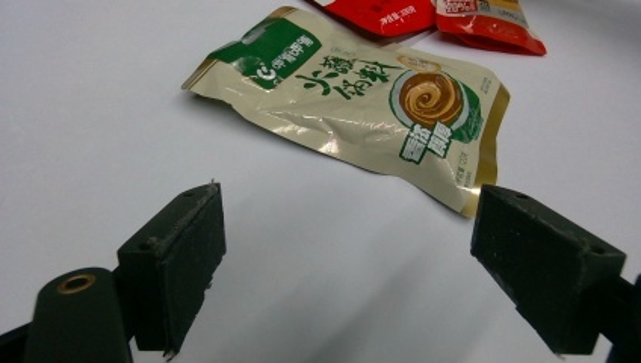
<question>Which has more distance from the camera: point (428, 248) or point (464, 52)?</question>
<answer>point (464, 52)</answer>
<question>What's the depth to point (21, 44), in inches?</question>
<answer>8.5 in</answer>
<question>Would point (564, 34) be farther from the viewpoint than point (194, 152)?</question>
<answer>yes</answer>
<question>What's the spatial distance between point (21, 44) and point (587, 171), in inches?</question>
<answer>14.2 in</answer>
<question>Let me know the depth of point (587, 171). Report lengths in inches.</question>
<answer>7.4 in</answer>
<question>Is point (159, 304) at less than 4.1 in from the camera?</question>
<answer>yes</answer>
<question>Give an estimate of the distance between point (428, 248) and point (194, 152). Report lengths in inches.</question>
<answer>5.0 in</answer>
